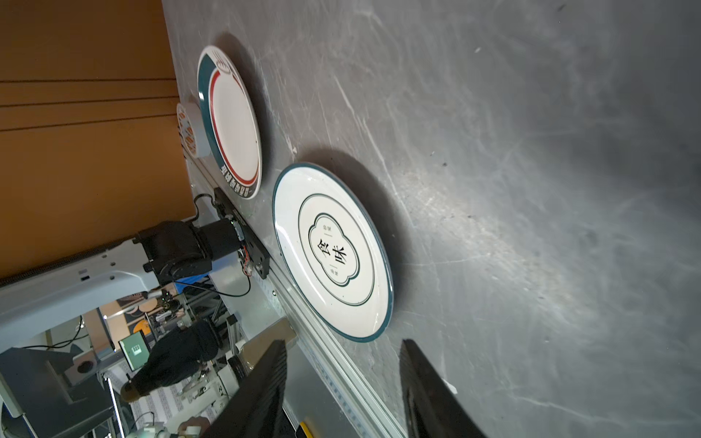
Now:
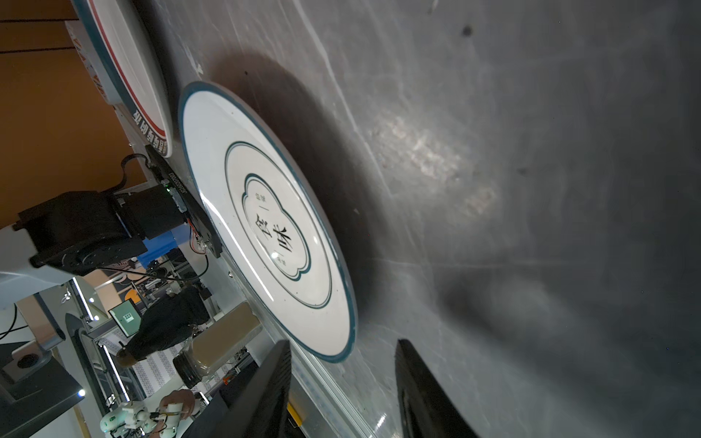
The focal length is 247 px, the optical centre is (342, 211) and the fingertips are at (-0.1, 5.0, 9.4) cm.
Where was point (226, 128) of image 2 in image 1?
[310, 186]
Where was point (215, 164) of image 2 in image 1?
[292, 207]
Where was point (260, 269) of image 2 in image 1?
[314, 280]
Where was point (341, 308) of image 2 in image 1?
[381, 300]
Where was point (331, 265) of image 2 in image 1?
[376, 270]
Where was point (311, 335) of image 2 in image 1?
[350, 326]
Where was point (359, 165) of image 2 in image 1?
[396, 211]
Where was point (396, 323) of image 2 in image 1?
[415, 306]
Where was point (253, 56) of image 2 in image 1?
[339, 152]
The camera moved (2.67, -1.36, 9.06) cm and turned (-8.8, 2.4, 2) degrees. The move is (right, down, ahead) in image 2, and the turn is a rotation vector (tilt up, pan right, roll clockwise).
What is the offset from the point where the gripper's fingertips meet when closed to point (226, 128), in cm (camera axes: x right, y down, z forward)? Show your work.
Match in image 1: (310, 186)
Lens distortion: small
Without the rotation = (310, 186) rotated by (8.8, -2.4, -2) degrees = (297, 148)
Shift in x = 297 − 226 = 71 px
Pixels from centre = 297 − 342 = -45 px
Depth = (focal length × move right − pixels from centre × move ahead) / shift = (247 × 2.67 − (-45) × 9.06) / 71 = (659.49 − (-407.7)) / 71 = 1067.19 / 71 = 15.0 cm
Right of the camera ≈ -7.1 cm
Down from the camera ≈ -4.8 cm
From the fingertips = (right, down, depth) − fingertips = (-7.1, -4.8, 15.0) − (-0.1, 5.0, 9.4) = (-7.0, -9.8, 5.6) cm
Would the fingertips close on that exact spot? no
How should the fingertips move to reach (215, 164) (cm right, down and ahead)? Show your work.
Match in image 1: (292, 207)
Lens distortion: small
Without the rotation = (292, 207) rotated by (8.8, -2.4, -2) degrees = (280, 170)
Shift in x = 280 − 215 = 65 px
Pixels from centre = 280 − 342 = -62 px
Depth = (focal length × move right − pixels from centre × move ahead) / shift = (247 × 2.67 − (-62) × 9.06) / 65 = (659.49 − (-561.72)) / 65 = 1221.21 / 65 = 18.8 cm
Right of the camera ≈ -9.7 cm
Down from the camera ≈ -3.4 cm
From the fingertips = (right, down, depth) − fingertips = (-9.7, -3.4, 18.8) − (-0.1, 5.0, 9.4) = (-9.6, -8.4, 9.4) cm
Would the fingertips close on that exact spot? no
